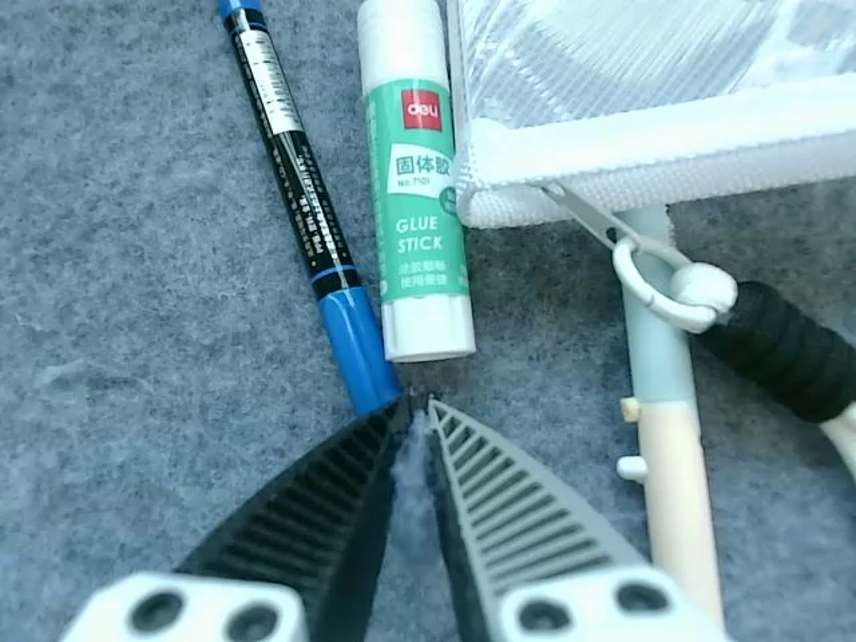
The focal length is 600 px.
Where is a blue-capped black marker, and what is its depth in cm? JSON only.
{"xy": [300, 199], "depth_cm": 14.8}
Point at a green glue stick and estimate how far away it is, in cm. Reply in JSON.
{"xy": [420, 189], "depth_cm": 12.9}
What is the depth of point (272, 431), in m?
0.15
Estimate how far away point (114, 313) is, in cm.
15.7
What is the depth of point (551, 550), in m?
0.09
